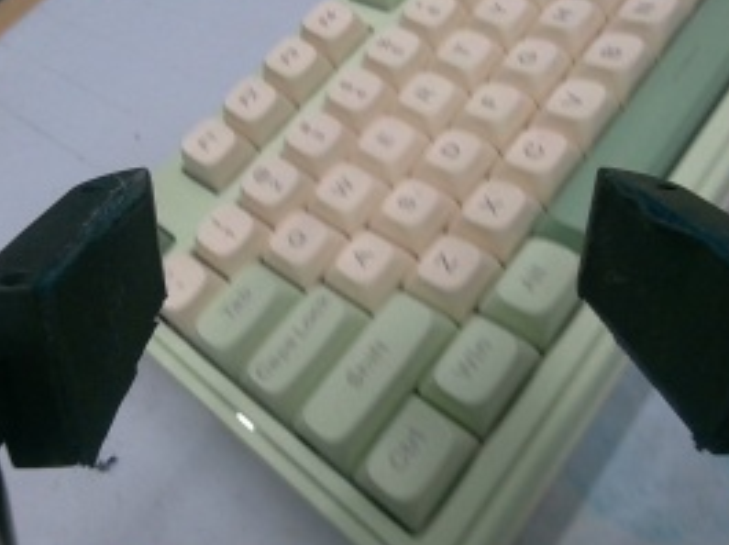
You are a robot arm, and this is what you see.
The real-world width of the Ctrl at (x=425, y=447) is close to 0.7 inches.
